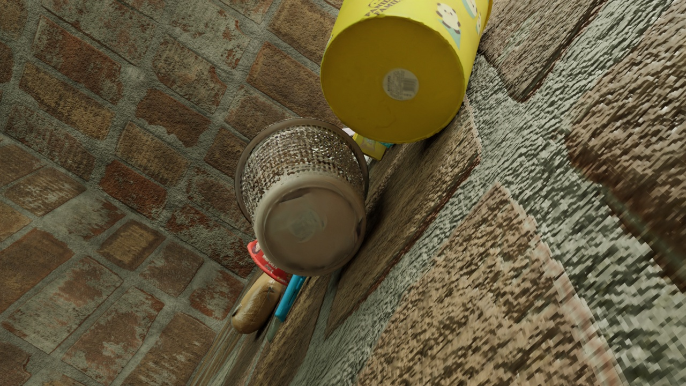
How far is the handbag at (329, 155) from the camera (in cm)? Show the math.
Opposite edges: (281, 145), (366, 163)
Actual size ≈ 22.3 cm
Size in pixels = √((366 − 281)² + (163 − 145)²) = 87 px
Focal length ≈ 490 px
Depth = focal length × actual size ÷ size in pixels = 490 × 22.3 ÷ 87 = 125.6 cm
